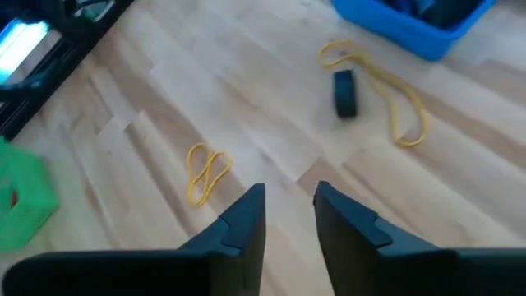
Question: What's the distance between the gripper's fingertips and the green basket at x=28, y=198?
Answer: About 42.2 centimetres.

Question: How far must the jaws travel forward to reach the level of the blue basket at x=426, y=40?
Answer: About 14.8 centimetres.

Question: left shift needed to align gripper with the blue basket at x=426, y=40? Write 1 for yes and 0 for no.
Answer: 0

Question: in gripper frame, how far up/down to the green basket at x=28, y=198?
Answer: 13.4 centimetres down.

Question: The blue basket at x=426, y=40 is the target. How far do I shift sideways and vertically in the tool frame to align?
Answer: 12.4 centimetres right, 6.3 centimetres up.

